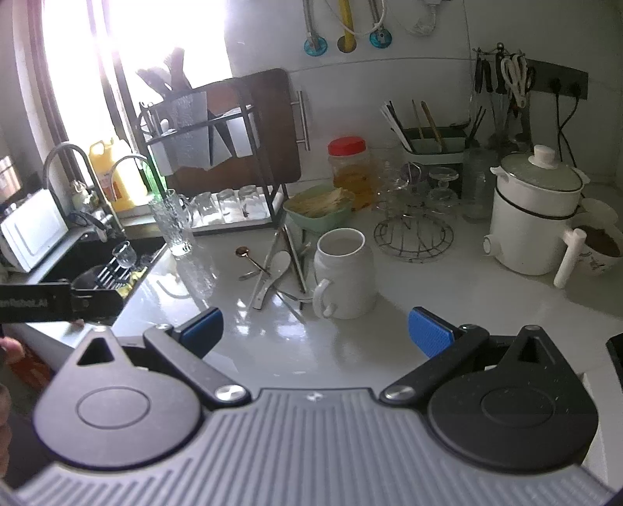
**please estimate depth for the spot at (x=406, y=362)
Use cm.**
Roughly 35.6 centimeters

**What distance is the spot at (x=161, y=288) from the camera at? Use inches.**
Roughly 23.4 inches

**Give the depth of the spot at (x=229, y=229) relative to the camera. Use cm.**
Roughly 73.2 centimeters

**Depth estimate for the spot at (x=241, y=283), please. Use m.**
Roughly 0.564 meters

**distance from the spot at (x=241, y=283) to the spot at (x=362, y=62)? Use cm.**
Roughly 58.3 centimeters

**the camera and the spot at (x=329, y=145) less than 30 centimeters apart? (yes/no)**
No

